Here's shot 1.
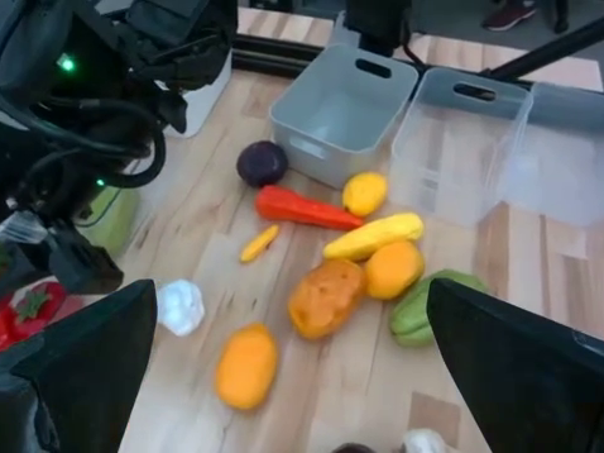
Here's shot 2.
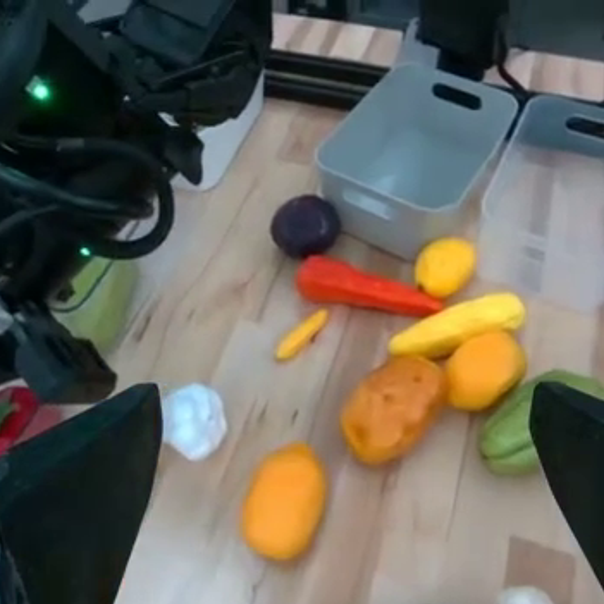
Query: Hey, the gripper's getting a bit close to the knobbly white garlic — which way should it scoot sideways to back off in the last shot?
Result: right
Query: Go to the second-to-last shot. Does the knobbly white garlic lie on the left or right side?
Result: left
